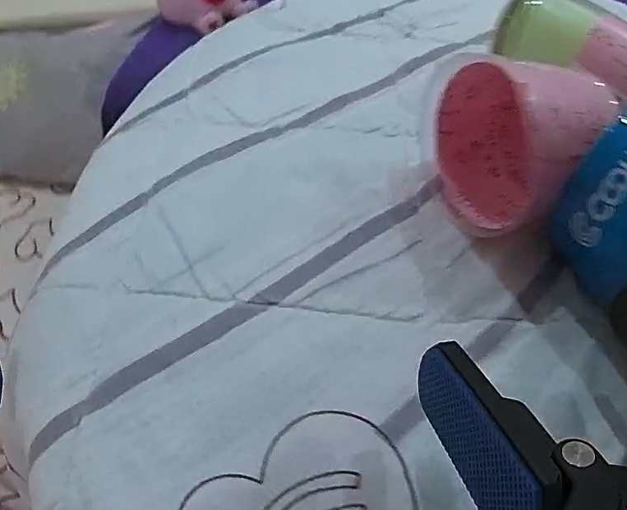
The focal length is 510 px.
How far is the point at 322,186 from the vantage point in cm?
20.6

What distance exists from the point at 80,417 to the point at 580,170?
0.586 ft

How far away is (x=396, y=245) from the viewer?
0.19 meters

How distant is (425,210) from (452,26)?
173 mm

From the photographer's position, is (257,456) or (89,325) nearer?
(257,456)

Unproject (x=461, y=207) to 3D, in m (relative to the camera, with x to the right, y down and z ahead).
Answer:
(0.058, -0.017, 0.190)

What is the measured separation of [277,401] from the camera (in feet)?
0.48

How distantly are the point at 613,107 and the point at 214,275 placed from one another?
16.7cm

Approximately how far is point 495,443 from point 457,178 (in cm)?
12.4

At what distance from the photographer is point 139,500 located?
12.4 cm

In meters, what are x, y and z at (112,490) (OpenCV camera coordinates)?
(-0.053, 0.069, 0.125)

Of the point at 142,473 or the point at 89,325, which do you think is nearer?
the point at 142,473

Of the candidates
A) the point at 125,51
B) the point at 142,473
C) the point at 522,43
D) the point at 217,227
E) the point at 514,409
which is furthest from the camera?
the point at 125,51

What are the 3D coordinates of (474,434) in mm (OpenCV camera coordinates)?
(33, 36, 94)

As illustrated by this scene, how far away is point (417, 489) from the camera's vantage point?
0.431 feet

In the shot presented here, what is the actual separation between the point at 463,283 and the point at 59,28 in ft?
3.35

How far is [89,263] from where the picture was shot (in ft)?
0.58

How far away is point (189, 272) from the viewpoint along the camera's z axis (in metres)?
0.17

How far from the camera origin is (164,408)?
143 mm

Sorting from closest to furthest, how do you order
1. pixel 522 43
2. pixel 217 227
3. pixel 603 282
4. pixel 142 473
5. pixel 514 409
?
pixel 514 409
pixel 142 473
pixel 603 282
pixel 217 227
pixel 522 43

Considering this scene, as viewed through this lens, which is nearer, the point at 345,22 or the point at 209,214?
the point at 209,214

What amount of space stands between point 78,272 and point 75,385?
0.05m

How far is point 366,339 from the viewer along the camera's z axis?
16.2 centimetres
